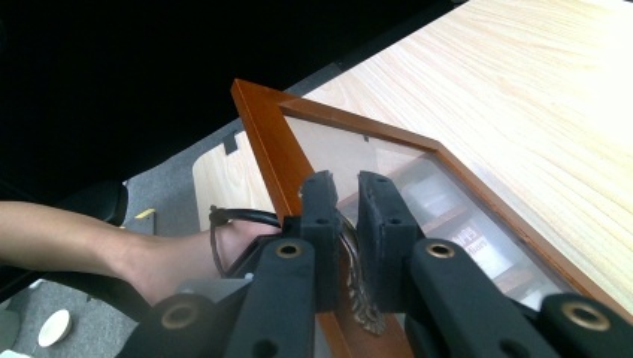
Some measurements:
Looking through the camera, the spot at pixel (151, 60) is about 84.6 centimetres away.
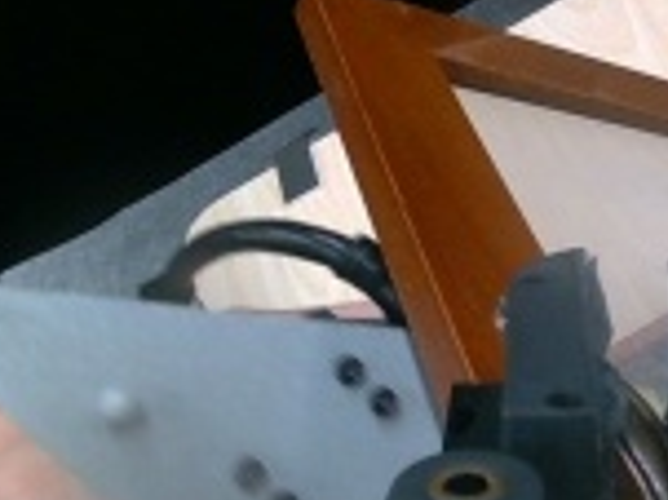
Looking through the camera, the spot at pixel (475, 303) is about 14.3 centimetres away.
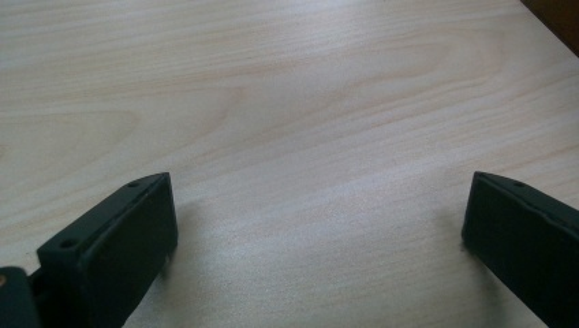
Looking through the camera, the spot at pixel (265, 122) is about 12.0 centimetres away.
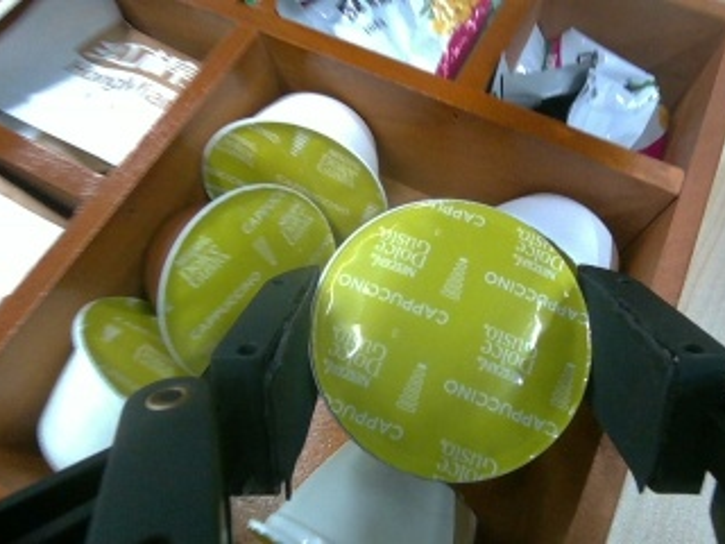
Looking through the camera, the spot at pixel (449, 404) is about 7.8 centimetres away.
